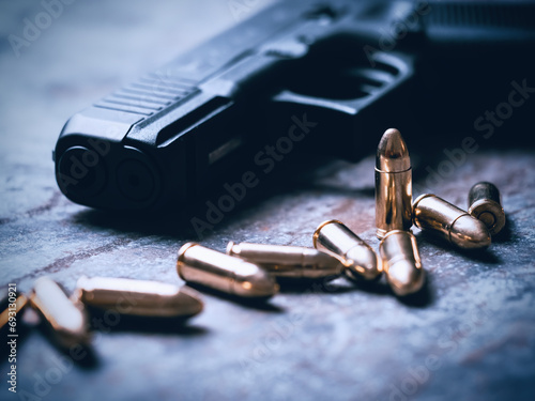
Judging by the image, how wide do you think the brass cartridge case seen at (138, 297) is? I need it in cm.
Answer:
Approximately 0.8 cm.
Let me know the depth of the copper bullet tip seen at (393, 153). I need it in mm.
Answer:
About 243 mm.
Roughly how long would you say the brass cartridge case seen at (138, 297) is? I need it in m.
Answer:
Somewhere around 0.028 m.
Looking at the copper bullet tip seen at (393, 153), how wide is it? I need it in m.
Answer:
Probably around 0.008 m.
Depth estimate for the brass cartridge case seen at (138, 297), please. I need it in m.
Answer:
Somewhere near 0.213 m.
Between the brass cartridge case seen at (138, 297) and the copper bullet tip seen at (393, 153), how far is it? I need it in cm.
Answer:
Approximately 7.6 cm.
